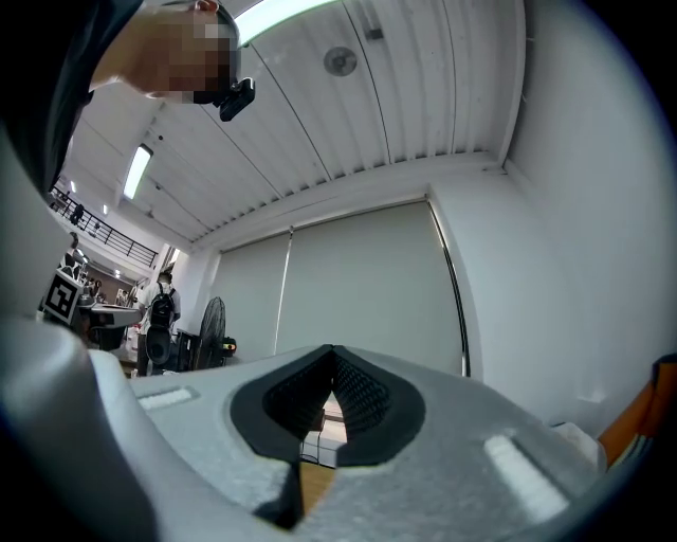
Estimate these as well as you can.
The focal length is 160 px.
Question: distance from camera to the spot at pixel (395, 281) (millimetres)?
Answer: 1371

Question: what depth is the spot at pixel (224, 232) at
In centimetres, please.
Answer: 236.9

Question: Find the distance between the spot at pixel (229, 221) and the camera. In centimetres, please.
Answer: 238.0

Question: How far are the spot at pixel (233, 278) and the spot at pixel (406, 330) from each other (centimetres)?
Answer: 238.6

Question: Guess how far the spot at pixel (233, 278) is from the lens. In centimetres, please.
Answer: 219.7

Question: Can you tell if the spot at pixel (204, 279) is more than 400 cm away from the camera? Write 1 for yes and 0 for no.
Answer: 0

